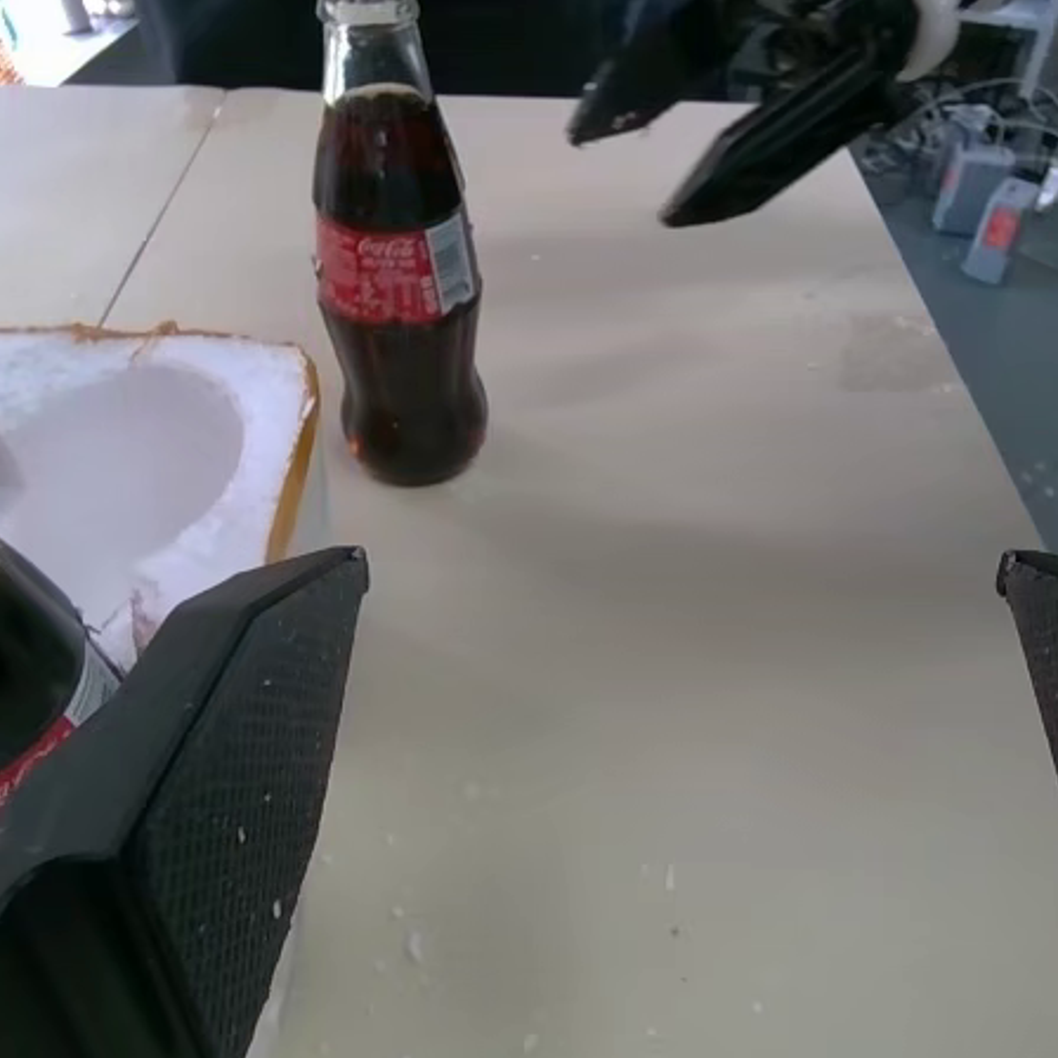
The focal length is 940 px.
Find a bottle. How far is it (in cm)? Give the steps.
Pixel: (397, 270)
Edge pixels: (318, 220), (464, 209)
Apparent size = √((464 - 318)² + (220 - 209)²) = 146 px
Real size ≈ 4.5 cm
Depth = focal length · real size / apparent size = 940 · 4.5 / 146 = 29.0 cm
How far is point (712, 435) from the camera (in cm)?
38.4
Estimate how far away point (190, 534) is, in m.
0.203
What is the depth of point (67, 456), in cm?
23.6
